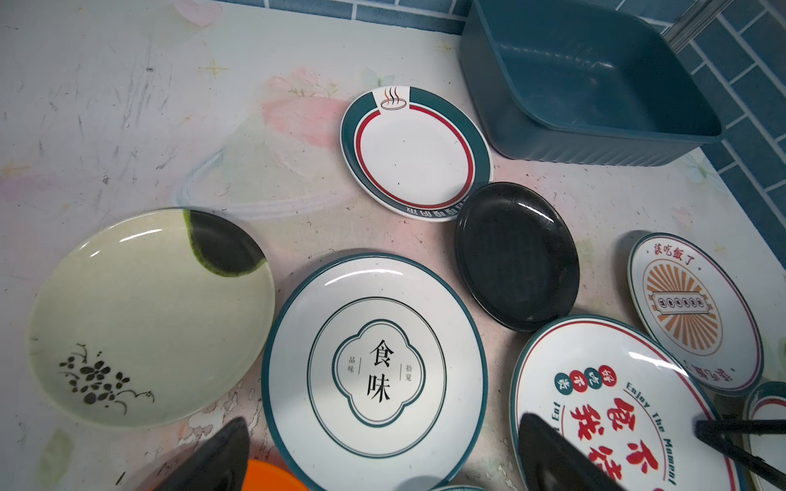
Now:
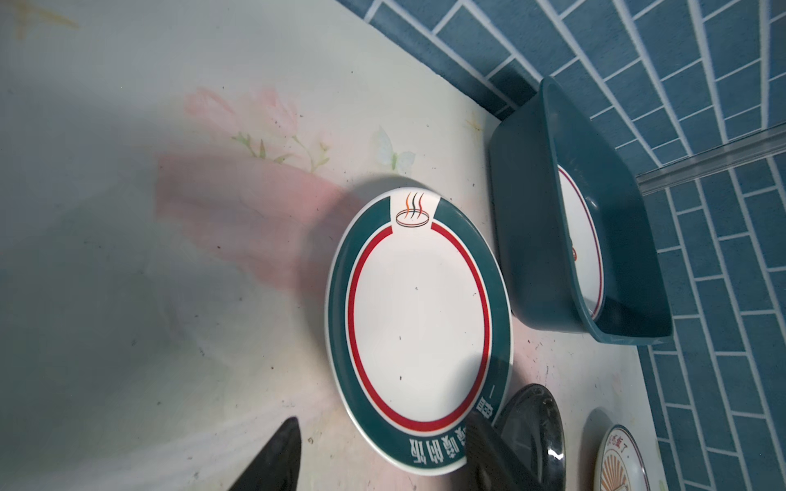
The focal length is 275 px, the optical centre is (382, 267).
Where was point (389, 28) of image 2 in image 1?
[368, 17]
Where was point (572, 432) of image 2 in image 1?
[599, 241]
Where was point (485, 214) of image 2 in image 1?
[464, 98]
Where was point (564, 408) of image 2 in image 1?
[583, 223]
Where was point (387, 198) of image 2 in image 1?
[370, 93]
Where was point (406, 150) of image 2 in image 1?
[388, 74]
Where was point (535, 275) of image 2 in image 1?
[499, 112]
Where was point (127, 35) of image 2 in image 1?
[244, 65]
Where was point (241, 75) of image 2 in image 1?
[288, 65]
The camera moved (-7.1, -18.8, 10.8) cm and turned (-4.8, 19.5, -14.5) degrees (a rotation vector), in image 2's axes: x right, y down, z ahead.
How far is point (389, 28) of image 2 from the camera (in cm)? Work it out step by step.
In image 1: (368, 17)
Lens distortion: small, but non-square pixels can throw off triangulation
Depth by eye ≈ 27.2 cm
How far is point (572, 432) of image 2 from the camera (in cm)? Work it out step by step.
In image 1: (599, 241)
Lens distortion: small, but non-square pixels can throw off triangulation
Depth by eye ≈ 31.8 cm
